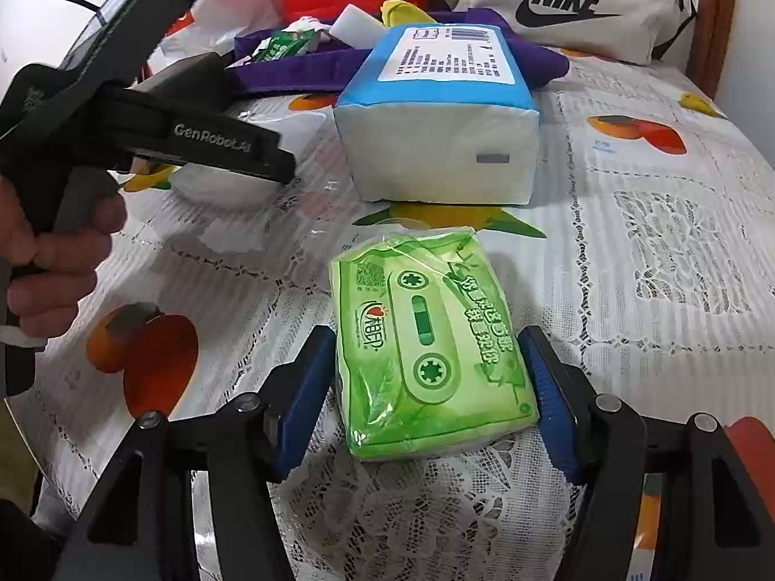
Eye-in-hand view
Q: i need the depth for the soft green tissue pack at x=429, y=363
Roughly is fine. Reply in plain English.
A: The soft green tissue pack at x=429, y=363 sits about 94 millimeters away.
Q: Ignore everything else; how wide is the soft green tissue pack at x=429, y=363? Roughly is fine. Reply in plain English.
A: Around 52 millimeters, I'd say.
